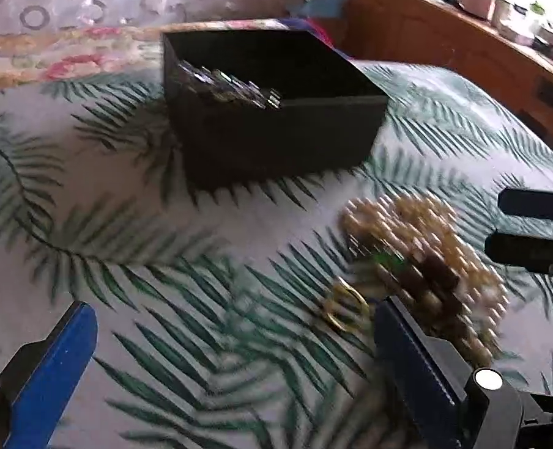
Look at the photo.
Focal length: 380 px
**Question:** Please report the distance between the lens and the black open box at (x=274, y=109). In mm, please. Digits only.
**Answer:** 194

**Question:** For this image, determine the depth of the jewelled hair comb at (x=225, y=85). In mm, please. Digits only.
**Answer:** 182

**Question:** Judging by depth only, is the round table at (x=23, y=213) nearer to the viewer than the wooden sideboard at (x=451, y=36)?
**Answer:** Yes

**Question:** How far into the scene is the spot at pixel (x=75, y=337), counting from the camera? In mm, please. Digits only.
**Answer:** 90

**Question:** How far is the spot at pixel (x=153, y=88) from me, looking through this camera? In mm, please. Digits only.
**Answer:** 299

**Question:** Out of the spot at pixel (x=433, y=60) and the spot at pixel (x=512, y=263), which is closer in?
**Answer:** spot at pixel (x=512, y=263)

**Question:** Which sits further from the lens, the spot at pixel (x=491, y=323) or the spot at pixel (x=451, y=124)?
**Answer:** spot at pixel (x=451, y=124)

